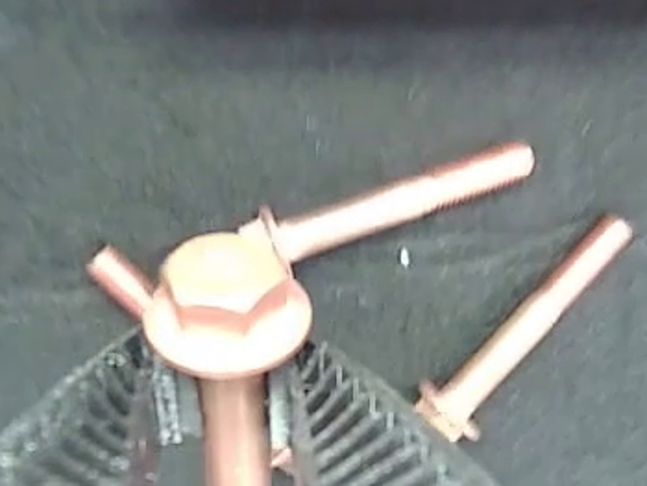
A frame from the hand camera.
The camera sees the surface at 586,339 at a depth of 0.216 m.
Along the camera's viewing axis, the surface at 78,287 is 0.195 m out.
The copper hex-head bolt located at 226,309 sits 0.105 m from the camera.
